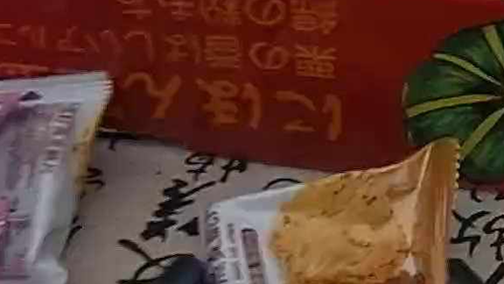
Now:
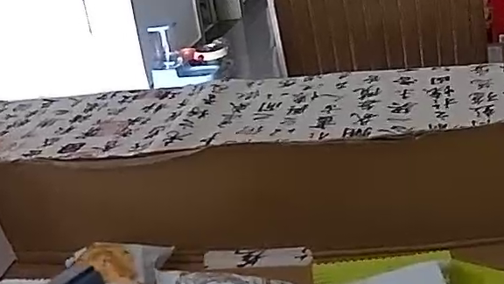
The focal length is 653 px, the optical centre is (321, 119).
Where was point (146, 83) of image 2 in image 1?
out of view
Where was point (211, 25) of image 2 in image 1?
out of view
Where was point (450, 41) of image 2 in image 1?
out of view
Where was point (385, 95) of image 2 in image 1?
out of view
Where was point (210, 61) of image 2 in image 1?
out of view
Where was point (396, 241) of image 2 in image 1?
out of view
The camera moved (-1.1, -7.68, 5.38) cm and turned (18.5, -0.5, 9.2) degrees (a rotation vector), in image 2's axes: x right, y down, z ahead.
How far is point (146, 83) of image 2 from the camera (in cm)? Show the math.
Same point in image 1: out of view, so can't triangulate
Depth ≈ 283.6 cm
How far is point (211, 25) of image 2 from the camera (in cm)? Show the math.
Same point in image 1: out of view, so can't triangulate
Depth ≈ 375.4 cm
